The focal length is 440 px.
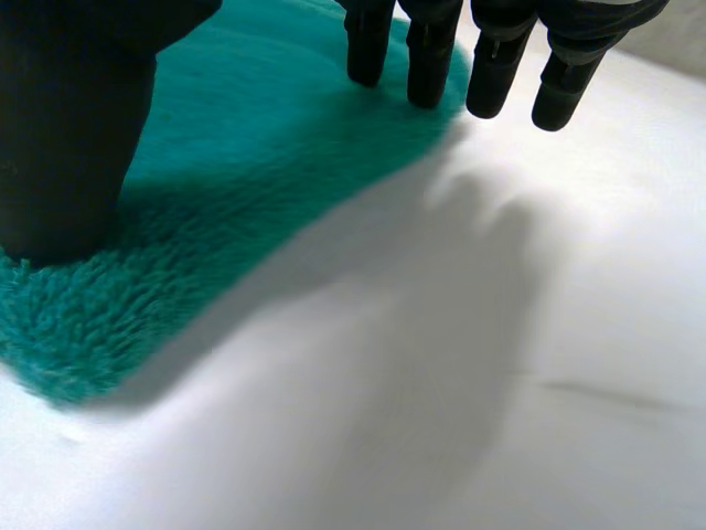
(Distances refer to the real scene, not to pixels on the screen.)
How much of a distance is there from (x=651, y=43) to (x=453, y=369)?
550 mm

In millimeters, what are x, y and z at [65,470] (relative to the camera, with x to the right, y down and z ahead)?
(-61, 45, 92)

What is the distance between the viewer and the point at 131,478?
3.65 inches

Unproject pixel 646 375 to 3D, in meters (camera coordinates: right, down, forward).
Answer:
(0.092, 0.036, 0.133)

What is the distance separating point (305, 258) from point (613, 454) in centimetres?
10.4

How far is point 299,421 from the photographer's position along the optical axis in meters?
0.11

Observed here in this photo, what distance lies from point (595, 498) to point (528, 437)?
0.02 meters

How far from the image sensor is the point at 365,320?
13.3 cm

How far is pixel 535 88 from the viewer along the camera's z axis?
32.3cm

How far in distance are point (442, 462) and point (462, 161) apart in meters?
0.15

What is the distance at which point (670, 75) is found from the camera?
46.4cm

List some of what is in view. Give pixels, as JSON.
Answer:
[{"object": "towel", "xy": [243, 145]}]

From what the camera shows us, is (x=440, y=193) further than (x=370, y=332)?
Yes

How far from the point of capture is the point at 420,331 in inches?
5.24

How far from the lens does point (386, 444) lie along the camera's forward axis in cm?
10.6

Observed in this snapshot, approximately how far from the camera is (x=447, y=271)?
155 millimetres

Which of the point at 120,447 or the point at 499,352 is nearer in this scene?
the point at 120,447
